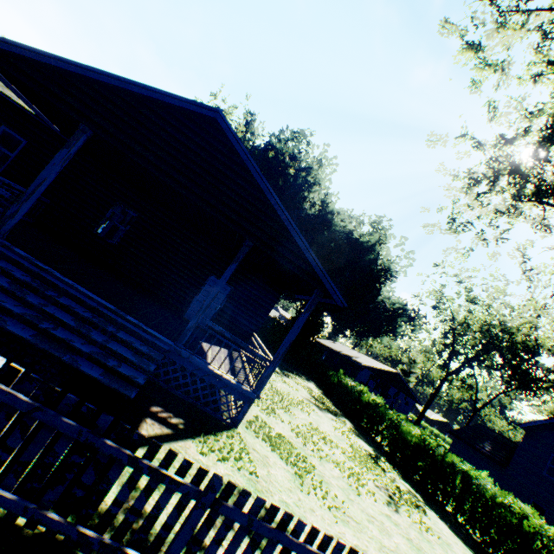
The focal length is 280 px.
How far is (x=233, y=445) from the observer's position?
6.61 meters

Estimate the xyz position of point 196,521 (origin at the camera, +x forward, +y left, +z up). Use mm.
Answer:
(2893, 836, -2554)

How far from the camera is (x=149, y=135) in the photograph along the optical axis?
7277 mm

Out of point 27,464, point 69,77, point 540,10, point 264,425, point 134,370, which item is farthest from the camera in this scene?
point 540,10

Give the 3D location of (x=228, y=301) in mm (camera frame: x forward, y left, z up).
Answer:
(12484, 2204, -1112)

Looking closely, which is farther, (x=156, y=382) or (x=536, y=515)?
(x=536, y=515)

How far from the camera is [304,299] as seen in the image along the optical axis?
10734 millimetres

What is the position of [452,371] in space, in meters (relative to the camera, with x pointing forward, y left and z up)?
(42.31, -26.78, -14.48)

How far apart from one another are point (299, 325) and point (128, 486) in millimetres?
5594

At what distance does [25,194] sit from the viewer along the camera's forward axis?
669cm

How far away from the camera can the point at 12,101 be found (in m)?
9.95

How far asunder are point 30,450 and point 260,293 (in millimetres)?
10276

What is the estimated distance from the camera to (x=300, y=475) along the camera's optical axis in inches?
287

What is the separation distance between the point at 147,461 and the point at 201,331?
876 centimetres

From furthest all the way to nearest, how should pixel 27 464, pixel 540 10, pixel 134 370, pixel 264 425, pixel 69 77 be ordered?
pixel 540 10, pixel 264 425, pixel 69 77, pixel 134 370, pixel 27 464

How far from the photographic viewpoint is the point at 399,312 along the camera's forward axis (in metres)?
41.4

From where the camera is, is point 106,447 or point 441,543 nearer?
point 106,447

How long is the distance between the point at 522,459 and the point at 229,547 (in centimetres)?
2904

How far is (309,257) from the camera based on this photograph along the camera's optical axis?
752 centimetres

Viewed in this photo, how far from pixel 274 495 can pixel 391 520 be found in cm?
505

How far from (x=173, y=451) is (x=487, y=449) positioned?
1238 inches

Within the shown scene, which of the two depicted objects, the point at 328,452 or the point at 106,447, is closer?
the point at 106,447

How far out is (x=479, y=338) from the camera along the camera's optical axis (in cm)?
3916
